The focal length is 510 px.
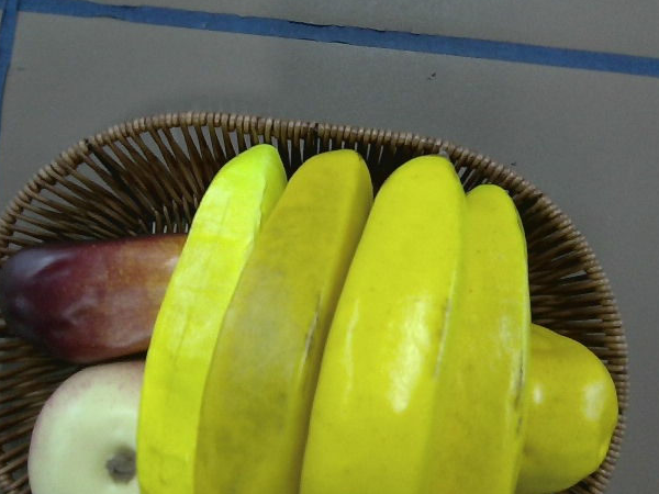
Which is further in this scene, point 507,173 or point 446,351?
point 507,173

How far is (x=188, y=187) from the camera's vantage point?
0.268 m

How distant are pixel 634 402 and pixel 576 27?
20.4 centimetres

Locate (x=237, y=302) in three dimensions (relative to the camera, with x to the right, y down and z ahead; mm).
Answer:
(-31, 19, 172)

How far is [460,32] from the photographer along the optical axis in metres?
0.277

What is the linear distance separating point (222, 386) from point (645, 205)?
0.790 ft

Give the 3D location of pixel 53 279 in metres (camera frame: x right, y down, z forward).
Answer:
(-0.121, 0.014, 0.221)

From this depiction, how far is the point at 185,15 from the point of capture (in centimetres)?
28.3

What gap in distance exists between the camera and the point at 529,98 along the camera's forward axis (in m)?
0.275

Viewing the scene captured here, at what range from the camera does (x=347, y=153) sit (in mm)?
210

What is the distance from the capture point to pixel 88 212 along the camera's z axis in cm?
25.9

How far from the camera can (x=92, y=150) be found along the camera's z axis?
0.784ft

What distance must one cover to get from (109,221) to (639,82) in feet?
0.960

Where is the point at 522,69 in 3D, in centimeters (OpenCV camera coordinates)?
(10.4, -9.6, 27.5)

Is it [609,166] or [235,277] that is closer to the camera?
[235,277]

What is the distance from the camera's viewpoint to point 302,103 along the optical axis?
0.919 ft

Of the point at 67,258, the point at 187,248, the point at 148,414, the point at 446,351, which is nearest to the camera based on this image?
the point at 446,351

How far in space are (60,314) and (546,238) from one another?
0.222 m

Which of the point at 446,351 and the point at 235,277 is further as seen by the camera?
the point at 235,277

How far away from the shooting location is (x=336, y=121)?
27.9 centimetres

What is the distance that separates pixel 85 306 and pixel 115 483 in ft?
0.243

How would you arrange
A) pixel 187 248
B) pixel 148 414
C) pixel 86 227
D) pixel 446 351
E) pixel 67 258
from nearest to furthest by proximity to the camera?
pixel 446 351, pixel 148 414, pixel 187 248, pixel 67 258, pixel 86 227

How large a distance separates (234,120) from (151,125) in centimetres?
3.9
